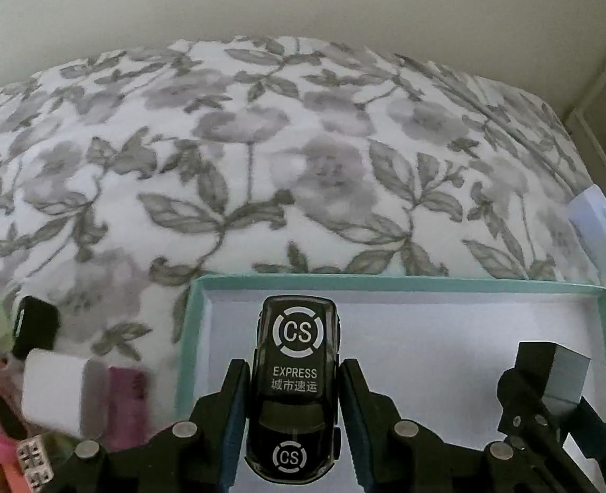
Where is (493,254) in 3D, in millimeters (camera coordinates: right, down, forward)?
(134, 2, 201)

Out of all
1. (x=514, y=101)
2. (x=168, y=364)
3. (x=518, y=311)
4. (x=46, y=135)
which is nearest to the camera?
(x=168, y=364)

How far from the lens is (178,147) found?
8.17 inches

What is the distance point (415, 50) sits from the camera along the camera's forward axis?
342 mm

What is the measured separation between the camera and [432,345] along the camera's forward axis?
6.46 inches

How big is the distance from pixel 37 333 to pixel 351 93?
0.948 ft

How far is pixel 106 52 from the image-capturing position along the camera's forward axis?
0.284 metres

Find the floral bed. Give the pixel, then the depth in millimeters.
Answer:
(239, 155), 208 millimeters

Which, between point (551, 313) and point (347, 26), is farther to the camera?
point (347, 26)

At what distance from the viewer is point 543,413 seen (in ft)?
0.331

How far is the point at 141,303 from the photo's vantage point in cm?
16.2

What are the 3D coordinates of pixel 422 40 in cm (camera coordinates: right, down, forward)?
(15.0, -26.3, 32.9)

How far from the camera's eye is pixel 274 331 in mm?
107

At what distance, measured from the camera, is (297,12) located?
0.305 m

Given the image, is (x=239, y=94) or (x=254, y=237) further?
(x=239, y=94)

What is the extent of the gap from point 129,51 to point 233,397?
37.6cm

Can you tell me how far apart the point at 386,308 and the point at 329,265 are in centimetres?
4.0

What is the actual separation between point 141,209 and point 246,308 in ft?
0.312
